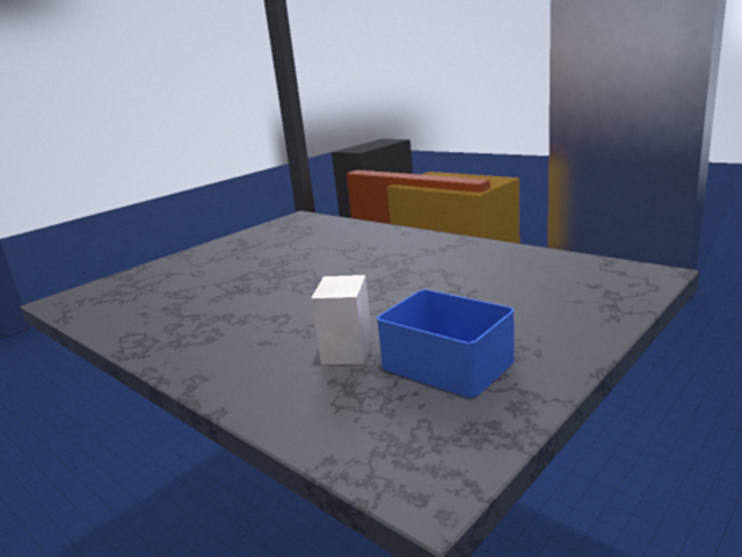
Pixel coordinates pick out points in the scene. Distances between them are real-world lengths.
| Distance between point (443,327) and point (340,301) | 13.1 cm |
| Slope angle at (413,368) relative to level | 90° |
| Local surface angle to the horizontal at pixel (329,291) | 1° |
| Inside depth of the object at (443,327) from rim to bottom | 5.7 cm |
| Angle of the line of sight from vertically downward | 69° |
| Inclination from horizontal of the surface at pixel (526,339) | 0° |
